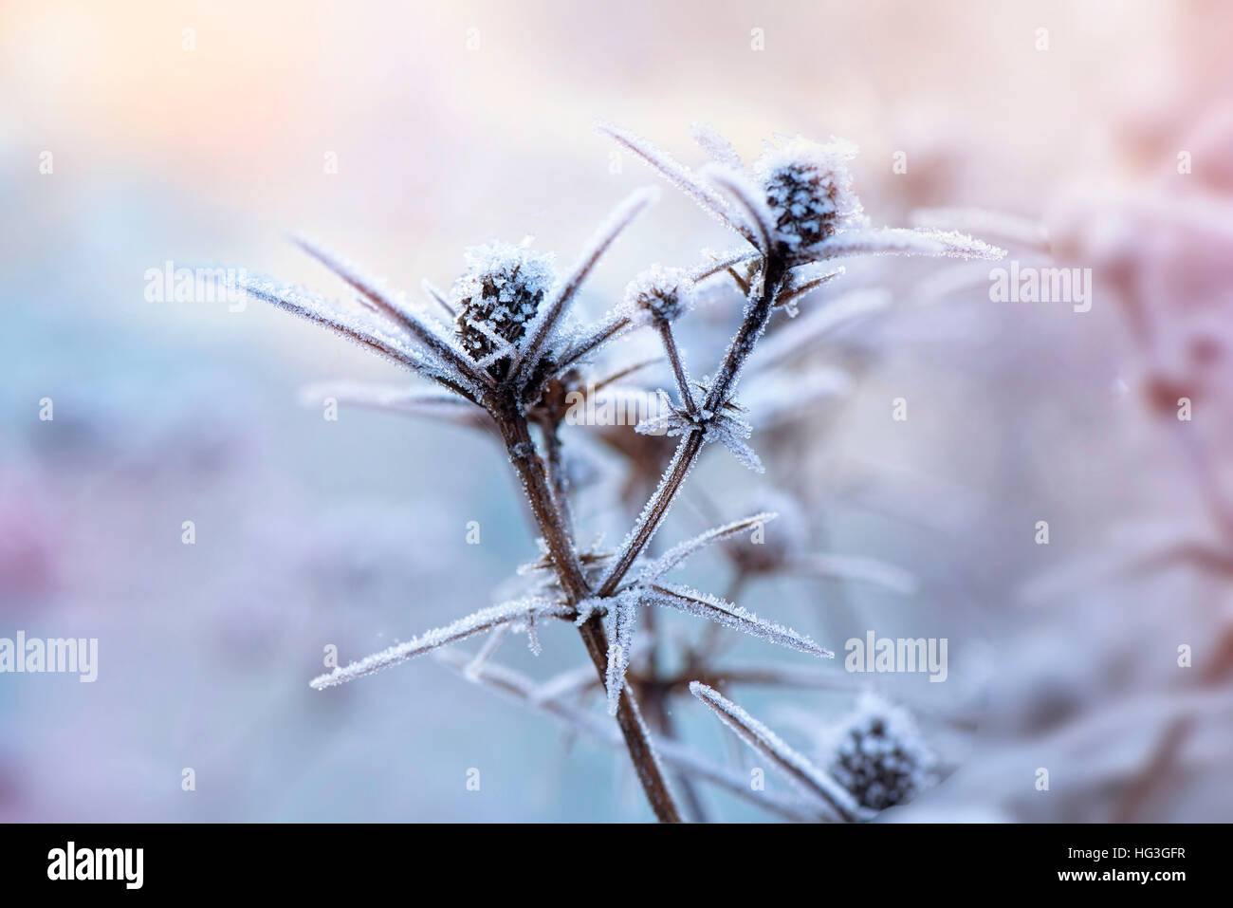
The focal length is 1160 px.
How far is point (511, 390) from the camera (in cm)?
11.6
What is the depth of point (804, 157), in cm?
11.4
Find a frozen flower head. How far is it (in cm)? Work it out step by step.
Position in the image: (500, 295)
Edges: (467, 349), (528, 249)
Apparent size = √((528 − 467)² + (349 − 249)²) = 117 px
Real size ≈ 1.2 cm
Depth = focal length × real size / apparent size = 1160 × 1.2 / 117 = 11.9 cm
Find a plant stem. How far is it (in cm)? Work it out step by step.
Position in the image: (575, 596)
Edges: (505, 407), (671, 822)
Apparent size = √((671 − 505)² + (822 − 407)²) = 447 px
Real size ≈ 4.6 cm
Depth = focal length × real size / apparent size = 1160 × 4.6 / 447 = 11.9 cm
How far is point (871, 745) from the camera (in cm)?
16.0
